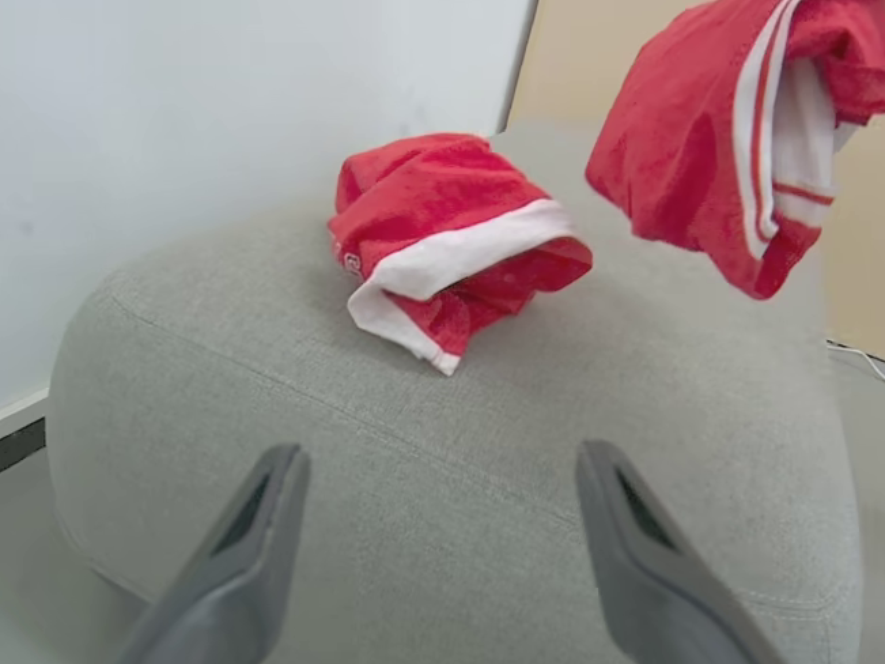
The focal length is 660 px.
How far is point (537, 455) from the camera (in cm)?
37.9
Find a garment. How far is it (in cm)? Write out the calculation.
Location: (457, 242)
Edge pixels: (346, 306), (521, 174)
Apparent size = √((521 − 346)² + (306 − 174)²) = 219 px
Real size ≈ 13.5 cm
Distance = focal length × real size / apparent size = 660 × 13.5 / 219 = 40.7 cm
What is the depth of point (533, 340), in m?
0.443
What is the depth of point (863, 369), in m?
1.499
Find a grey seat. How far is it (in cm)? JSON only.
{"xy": [445, 655], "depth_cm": 39.0}
